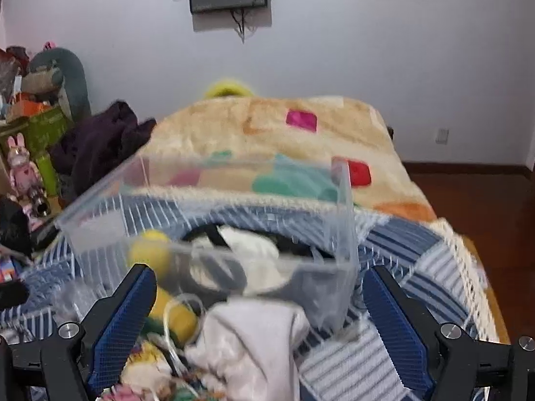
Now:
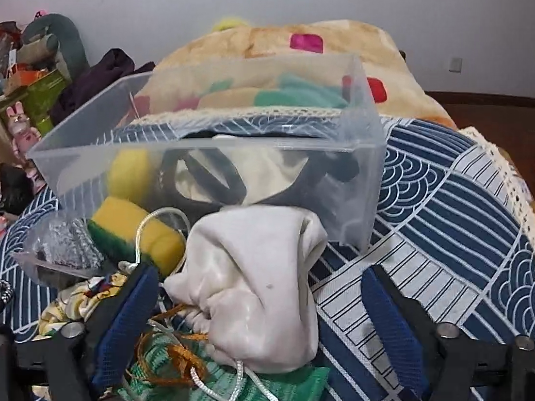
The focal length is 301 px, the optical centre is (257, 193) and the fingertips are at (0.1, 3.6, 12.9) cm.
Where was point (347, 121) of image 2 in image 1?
[332, 220]
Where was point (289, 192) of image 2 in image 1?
[283, 288]
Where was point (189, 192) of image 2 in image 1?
[200, 276]
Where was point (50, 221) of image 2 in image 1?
[77, 286]
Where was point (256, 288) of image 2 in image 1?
[259, 363]
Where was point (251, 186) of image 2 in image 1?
[251, 279]
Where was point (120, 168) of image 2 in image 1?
[141, 248]
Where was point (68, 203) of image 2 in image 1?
[84, 265]
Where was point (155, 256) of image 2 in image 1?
[177, 330]
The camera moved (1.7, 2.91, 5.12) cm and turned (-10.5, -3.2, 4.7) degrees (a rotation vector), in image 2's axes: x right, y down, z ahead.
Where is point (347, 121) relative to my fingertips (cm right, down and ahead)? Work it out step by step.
In image 1: (332, 220)
Lens distortion: too large to triangulate
Depth by eye ≈ 25.6 cm
Right of the camera ≈ 8.0 cm
Down from the camera ≈ -6.4 cm
From the fingertips = (right, down, depth) - fingertips = (8.0, -6.4, 25.6) - (0.1, 3.6, 12.9) = (7.9, -10.0, 12.7) cm
Between the fingers? no
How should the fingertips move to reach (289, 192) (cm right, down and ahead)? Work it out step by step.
In image 1: (283, 288)
Lens distortion: too large to triangulate
Depth by eye ≈ 15.6 cm
Right of the camera = (x - centre x) × depth / focal length = (289 - 257) × 15.6 / 301 = 1.7 cm
Down from the camera = (y - centre y) × depth / focal length = (192 - 193) × 15.6 / 301 = -0.1 cm
From the fingertips = (right, down, depth) - fingertips = (1.7, -0.1, 15.6) - (0.1, 3.6, 12.9) = (1.6, -3.7, 2.7) cm
Between the fingers? no
